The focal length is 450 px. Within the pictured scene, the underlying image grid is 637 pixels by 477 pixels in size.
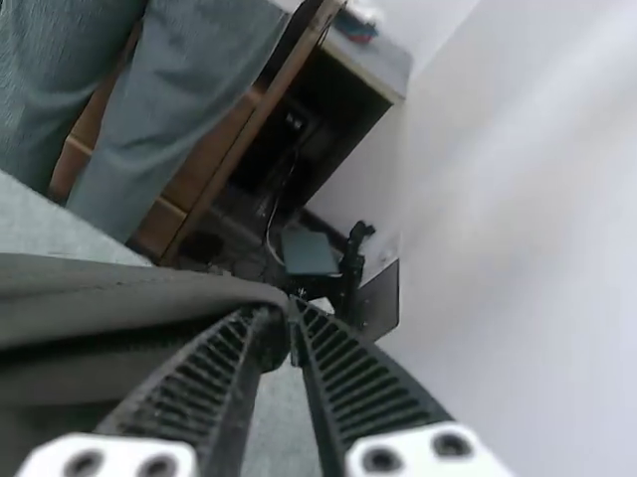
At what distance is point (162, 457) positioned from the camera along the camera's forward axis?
7.1cm

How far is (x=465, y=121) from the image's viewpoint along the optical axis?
4.541ft

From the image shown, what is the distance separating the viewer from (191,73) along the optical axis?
0.71 m

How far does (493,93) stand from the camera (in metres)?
1.33

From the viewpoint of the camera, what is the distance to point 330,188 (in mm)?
1895

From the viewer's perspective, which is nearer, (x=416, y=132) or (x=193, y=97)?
(x=193, y=97)

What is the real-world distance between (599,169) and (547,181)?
11.4 centimetres

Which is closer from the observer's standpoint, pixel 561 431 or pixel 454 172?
pixel 561 431

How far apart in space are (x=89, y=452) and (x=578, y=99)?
47.01 inches

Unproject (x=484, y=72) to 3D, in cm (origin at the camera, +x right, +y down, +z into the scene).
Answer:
(53.0, -50.0, 140.6)

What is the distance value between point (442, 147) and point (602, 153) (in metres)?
0.58

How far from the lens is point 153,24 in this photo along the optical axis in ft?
2.25

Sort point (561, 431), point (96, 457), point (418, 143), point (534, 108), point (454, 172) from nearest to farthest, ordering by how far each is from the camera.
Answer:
point (96, 457), point (561, 431), point (534, 108), point (454, 172), point (418, 143)

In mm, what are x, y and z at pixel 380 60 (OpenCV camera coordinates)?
(223, -572, 1495)

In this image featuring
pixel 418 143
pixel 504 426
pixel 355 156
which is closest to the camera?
pixel 504 426

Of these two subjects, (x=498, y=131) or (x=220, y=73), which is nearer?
(x=220, y=73)

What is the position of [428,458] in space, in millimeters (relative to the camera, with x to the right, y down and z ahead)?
(18, 36, 72)

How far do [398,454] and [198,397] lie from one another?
39 millimetres

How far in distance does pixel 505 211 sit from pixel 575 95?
31.2 cm

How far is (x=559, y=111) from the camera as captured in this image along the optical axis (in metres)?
1.06

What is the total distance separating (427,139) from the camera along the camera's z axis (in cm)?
151.5

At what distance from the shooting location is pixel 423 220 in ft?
4.33

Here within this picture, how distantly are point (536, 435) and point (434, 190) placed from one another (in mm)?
803
